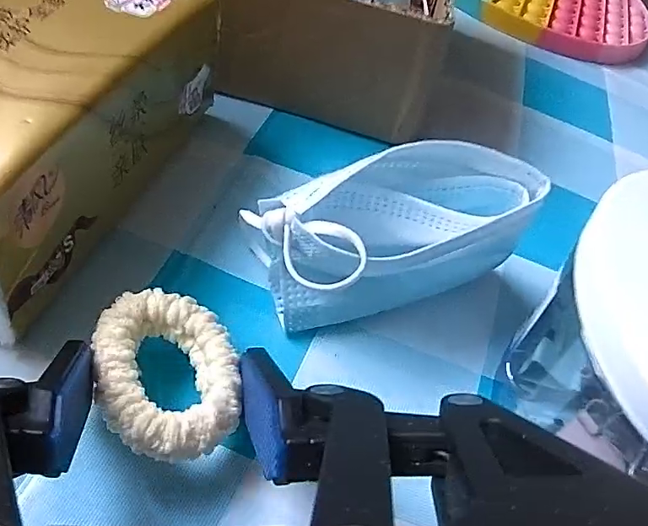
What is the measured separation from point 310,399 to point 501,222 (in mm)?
95

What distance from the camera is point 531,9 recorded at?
0.37 metres

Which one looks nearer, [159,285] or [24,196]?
[24,196]

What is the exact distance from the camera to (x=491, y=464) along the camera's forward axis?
0.08 meters

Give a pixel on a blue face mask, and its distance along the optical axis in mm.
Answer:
(390,226), 179 mm

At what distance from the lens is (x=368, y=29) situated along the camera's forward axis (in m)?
0.22

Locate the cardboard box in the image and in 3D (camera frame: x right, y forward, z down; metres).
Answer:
[322, 38], at (0.002, 0.232, -0.086)

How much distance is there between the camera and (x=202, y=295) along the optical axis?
19.8 centimetres

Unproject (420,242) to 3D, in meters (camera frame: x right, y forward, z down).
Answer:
(0.029, 0.183, -0.006)

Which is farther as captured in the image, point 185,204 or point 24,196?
point 185,204

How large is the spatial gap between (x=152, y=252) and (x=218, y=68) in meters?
0.10

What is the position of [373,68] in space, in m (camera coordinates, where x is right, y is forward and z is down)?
(0.021, 0.237, -0.075)

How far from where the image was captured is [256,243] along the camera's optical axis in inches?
8.45

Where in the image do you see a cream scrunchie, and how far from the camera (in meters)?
[167, 386], 0.174 meters

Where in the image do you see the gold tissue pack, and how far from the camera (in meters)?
(2,131), 0.145 meters

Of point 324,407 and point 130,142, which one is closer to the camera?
point 324,407

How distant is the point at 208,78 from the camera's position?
0.23 metres

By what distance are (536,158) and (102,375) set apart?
0.743 ft

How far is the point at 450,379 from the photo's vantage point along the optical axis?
0.642 ft

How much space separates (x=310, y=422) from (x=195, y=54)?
157 millimetres

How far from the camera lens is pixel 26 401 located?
0.10 metres
